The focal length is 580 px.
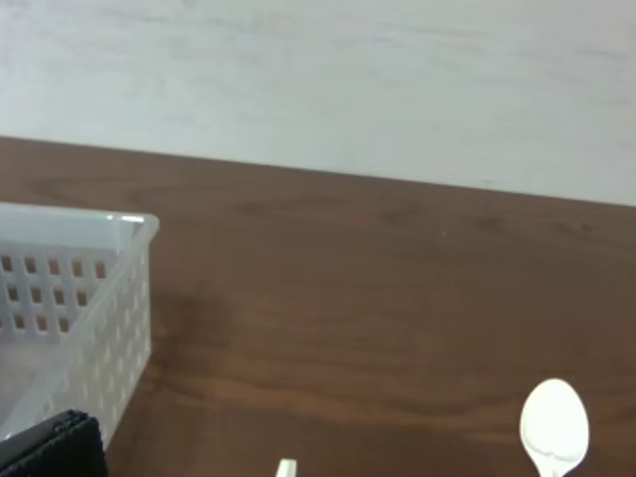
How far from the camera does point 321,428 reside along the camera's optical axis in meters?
0.318

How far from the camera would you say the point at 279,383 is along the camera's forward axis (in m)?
0.348

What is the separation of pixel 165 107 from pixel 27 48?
145 millimetres

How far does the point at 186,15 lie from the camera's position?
22.23 inches

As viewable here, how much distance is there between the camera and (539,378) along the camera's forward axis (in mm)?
355

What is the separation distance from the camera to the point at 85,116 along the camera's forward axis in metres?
0.638

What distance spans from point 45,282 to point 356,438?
20.2 cm

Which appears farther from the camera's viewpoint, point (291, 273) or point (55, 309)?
point (291, 273)

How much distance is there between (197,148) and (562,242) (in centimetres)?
38.8

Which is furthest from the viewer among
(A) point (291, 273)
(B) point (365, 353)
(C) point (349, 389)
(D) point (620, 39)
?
(D) point (620, 39)

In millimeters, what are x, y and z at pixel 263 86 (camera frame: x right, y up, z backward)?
(-54, 152, -588)

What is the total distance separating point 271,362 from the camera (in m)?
0.364

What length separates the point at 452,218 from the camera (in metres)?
0.545

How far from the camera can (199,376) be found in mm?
352

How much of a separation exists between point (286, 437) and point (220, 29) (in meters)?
0.407

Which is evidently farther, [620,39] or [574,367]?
[620,39]

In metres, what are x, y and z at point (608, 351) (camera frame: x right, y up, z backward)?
(0.201, -0.078, -0.379)

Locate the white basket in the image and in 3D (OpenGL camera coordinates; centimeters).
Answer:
(0, 309), at (-19.0, -4.3, -36.0)
